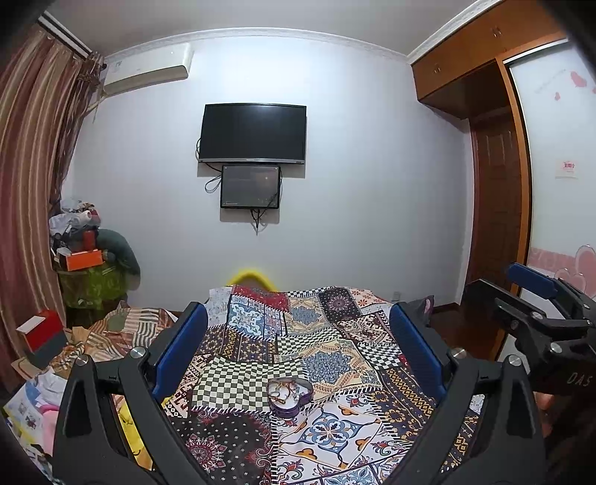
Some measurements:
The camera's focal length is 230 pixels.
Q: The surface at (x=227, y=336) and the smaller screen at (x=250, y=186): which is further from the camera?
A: smaller screen at (x=250, y=186)
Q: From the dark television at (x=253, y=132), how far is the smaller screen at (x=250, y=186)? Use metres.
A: 0.38
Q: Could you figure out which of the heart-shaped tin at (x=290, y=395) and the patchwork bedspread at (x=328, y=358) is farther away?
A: patchwork bedspread
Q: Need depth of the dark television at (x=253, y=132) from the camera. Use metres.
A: 1.42
